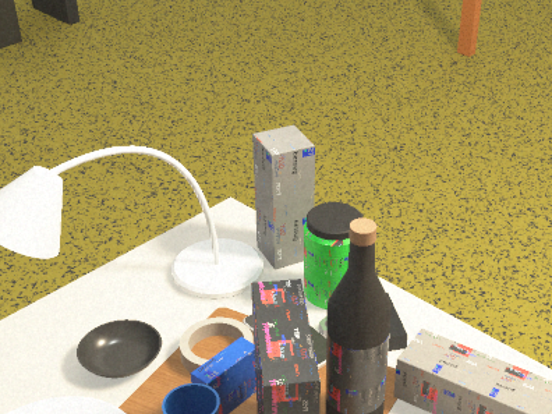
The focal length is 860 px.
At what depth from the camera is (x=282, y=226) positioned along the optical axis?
1341 millimetres

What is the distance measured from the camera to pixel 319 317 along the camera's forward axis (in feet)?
4.210

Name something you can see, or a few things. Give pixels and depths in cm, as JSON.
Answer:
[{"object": "jar", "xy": [326, 250], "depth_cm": 122.8}, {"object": "box", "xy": [286, 399], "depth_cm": 87.7}]

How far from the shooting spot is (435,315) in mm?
1278

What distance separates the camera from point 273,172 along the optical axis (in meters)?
1.281

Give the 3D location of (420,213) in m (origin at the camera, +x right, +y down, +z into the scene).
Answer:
(0.489, 0.023, 2.906)

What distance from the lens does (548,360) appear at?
229.5 cm

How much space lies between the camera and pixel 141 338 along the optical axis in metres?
1.241

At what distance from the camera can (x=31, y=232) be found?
45.03 inches

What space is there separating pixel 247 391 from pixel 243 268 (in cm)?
26.4

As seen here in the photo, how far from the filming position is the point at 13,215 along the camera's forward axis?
1138mm

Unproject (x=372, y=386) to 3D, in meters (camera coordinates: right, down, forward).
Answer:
(0.117, 0.220, 1.041)
